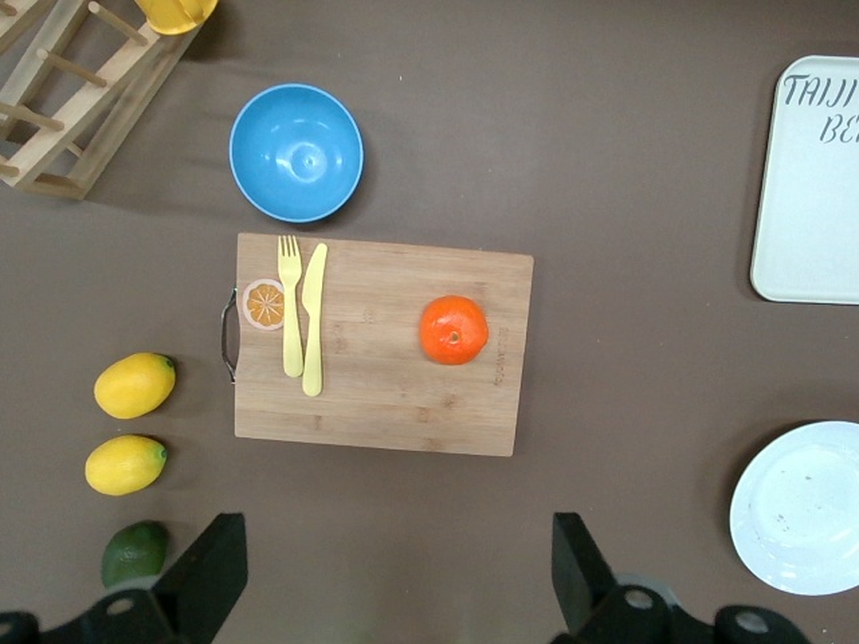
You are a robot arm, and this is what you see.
Prompt: can u tell if the orange at x=454, y=329 is left or right of gripper
Format: JSON
Response: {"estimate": "right"}

Prompt: Using the camera on the wrist, should the hand be nudged up or down to point right at the orange at x=454, y=329? Format: JSON
Response: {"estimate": "up"}

Prompt: if the hand moves 54 centimeters straight ahead, does it still fall short of the orange at x=454, y=329
Format: JSON
Response: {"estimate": false}

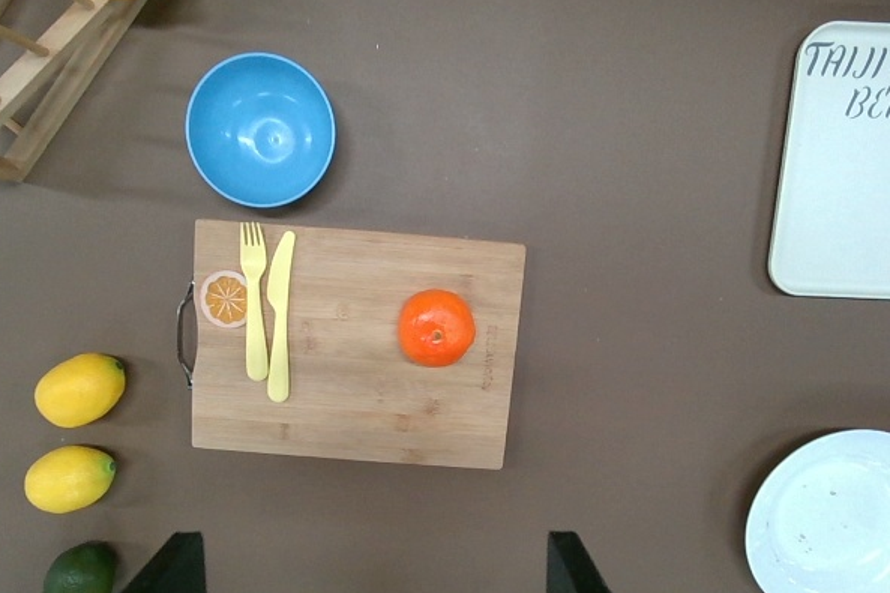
Prompt: can u tell if the orange at x=434, y=329 is left or right of gripper
Format: JSON
Response: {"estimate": "right"}

Prompt: Using the camera on the wrist, should the hand be nudged up or down to point right at the orange at x=434, y=329? Format: JSON
Response: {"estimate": "up"}

Prompt: if the hand moves 20 centimeters straight ahead, does it still fall short of the orange at x=434, y=329
Format: JSON
Response: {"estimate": true}

